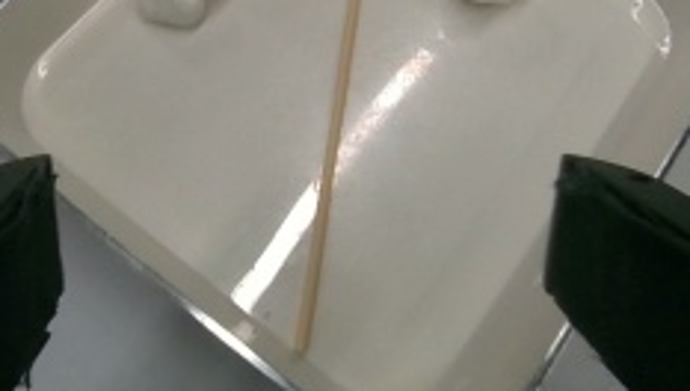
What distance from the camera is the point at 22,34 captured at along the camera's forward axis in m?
0.155

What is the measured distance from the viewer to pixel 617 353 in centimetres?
8.9

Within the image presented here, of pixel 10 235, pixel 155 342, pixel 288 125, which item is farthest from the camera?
pixel 288 125

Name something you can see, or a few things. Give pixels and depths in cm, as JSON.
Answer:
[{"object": "thin pale wooden skewer", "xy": [336, 102], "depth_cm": 16.5}]

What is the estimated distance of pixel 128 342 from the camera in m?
0.141

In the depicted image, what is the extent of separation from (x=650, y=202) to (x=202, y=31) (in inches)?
4.83

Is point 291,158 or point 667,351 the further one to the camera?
point 291,158

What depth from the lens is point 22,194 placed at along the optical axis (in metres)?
0.080

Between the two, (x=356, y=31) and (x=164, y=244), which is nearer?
(x=164, y=244)

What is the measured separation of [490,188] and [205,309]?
73mm

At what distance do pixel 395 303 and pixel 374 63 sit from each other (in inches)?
2.46

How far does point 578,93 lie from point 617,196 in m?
0.091

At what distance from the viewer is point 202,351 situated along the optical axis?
0.142m

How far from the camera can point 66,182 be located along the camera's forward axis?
0.471 feet

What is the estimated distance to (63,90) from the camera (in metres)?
0.161

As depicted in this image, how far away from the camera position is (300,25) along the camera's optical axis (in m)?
0.173

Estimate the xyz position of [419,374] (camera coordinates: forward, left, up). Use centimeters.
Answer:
(14.3, -1.5, -3.8)

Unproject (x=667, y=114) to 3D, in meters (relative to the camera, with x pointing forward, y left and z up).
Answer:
(0.163, -0.074, 0.019)
